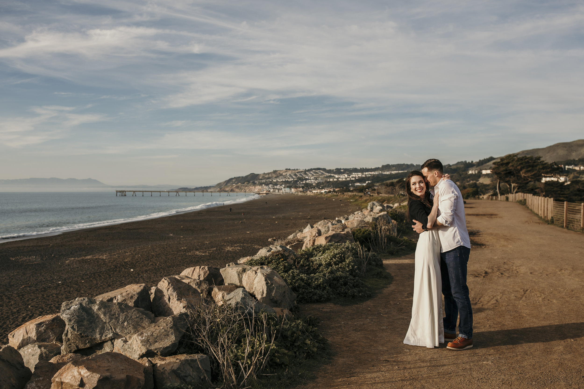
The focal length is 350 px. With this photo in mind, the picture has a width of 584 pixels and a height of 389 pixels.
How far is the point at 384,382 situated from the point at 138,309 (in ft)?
9.80

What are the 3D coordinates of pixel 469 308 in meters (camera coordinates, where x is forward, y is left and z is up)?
(4.18, -2.12, -1.36)

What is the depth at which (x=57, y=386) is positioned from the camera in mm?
2811

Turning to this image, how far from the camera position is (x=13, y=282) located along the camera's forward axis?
10664mm

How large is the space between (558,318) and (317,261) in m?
4.49

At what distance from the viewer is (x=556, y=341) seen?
15.1ft

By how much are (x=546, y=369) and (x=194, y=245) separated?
14.6 meters

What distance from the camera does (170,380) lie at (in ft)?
10.8

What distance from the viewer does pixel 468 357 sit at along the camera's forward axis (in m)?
4.15

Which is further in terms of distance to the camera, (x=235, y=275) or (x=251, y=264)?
(x=251, y=264)

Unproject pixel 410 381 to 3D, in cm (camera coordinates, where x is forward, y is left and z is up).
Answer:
(367, -124, -196)

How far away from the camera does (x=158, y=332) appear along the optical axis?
3719 mm

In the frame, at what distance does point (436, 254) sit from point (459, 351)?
4.09ft

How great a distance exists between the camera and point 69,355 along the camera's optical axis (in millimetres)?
3729

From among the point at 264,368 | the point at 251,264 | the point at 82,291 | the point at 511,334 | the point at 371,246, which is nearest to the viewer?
the point at 264,368

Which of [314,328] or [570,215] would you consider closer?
[314,328]

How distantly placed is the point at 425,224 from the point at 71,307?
4.26m

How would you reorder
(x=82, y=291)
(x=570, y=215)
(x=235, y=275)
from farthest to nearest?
(x=570, y=215) → (x=82, y=291) → (x=235, y=275)

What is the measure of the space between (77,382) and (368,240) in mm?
10034

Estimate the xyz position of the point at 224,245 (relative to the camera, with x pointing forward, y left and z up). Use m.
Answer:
(16.11, 3.10, -2.33)

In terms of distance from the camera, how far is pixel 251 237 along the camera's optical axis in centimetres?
1816

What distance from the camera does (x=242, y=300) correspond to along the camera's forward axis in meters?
4.68

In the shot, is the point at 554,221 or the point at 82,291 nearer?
the point at 82,291
